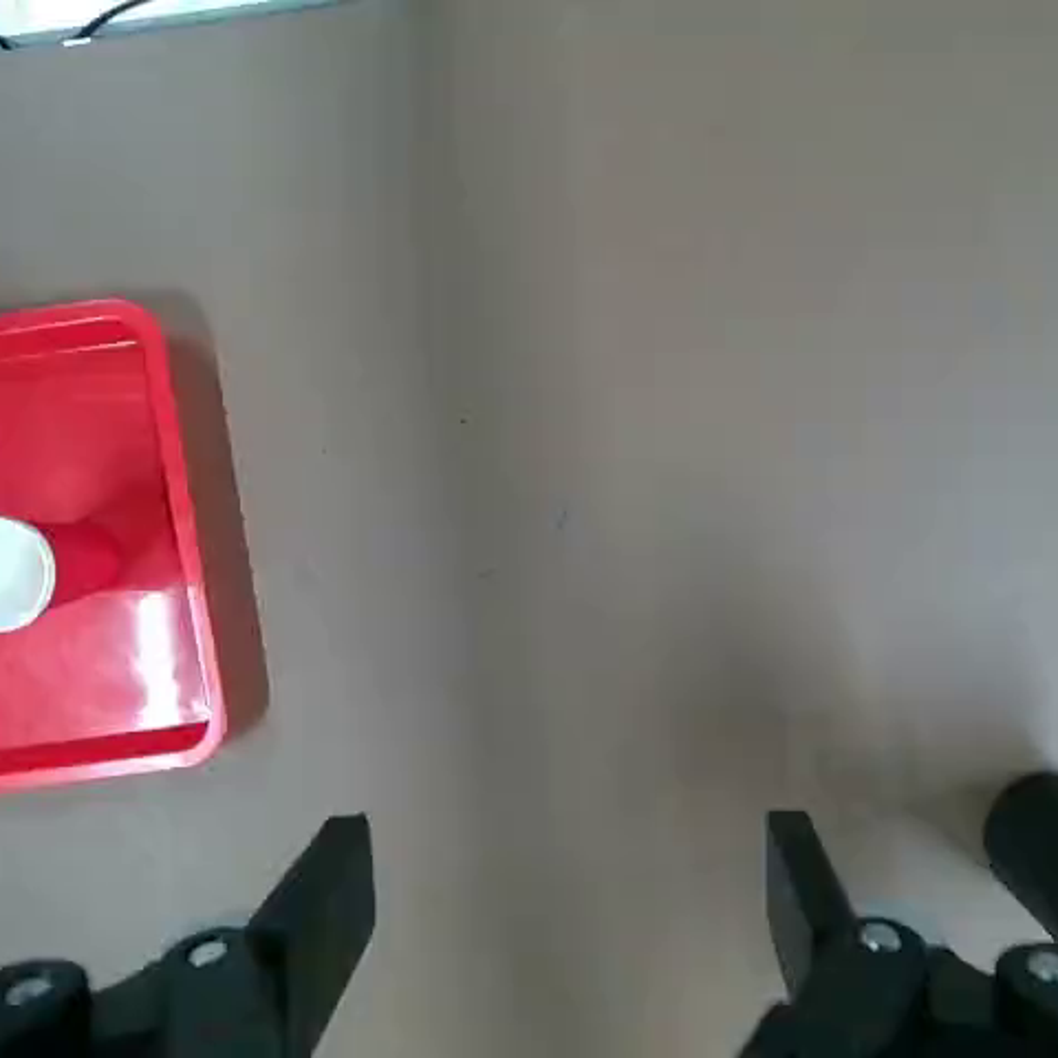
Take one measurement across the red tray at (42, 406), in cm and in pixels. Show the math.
True size ≈ 32.7 cm
Edge pixels: (9, 315), (72, 778)
Size in the image = √((72 − 9)² + (778 − 315)²) = 467 px
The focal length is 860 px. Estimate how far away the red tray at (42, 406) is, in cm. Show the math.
Depth = focal length × true size / size in the image = 860 × 32.7 / 467 = 60.2 cm
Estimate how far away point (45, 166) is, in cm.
60.3
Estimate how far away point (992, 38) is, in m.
0.586
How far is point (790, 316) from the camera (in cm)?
60.1
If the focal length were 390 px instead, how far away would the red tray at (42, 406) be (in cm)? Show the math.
Depth = focal length × true size / size in the image = 390 × 32.7 / 467 = 27.3 cm
